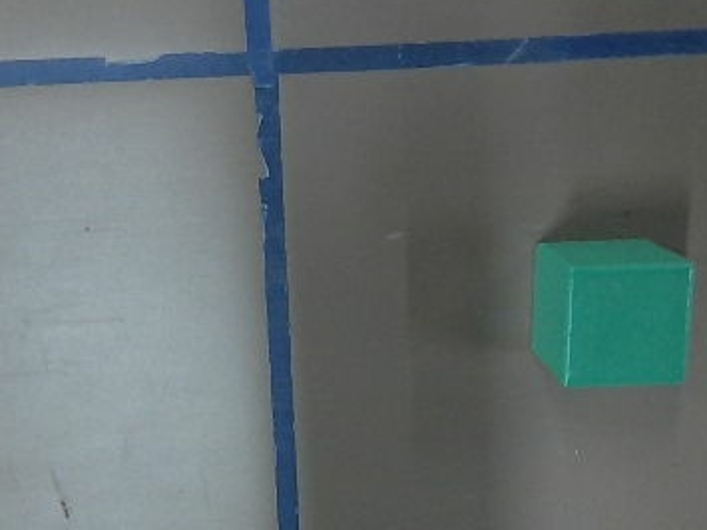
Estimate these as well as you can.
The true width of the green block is 0.064 m.
